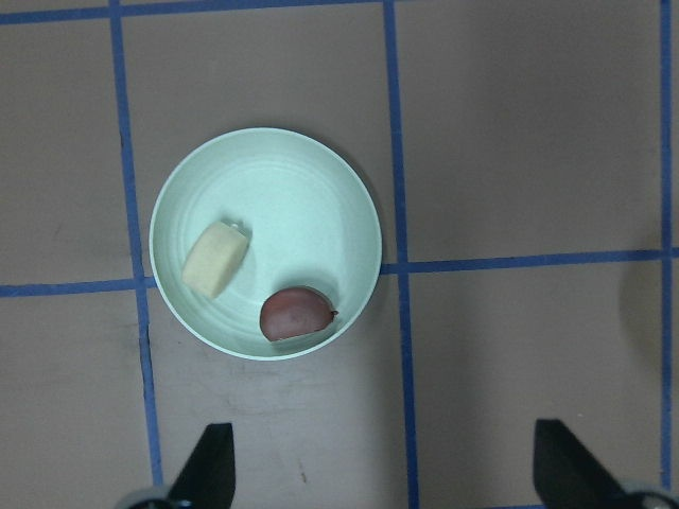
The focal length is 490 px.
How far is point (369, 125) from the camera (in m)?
0.443
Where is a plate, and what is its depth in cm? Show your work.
Position in the image: (274, 182)
Edges: (265, 128), (265, 360)
Size in pixels = 360 - 128 = 232 px
Physical size ~ 20.2 cm
Depth = focal length * physical size / size in pixels = 490 * 20.2 / 232 = 42.7 cm
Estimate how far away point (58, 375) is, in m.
0.462
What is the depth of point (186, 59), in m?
0.438
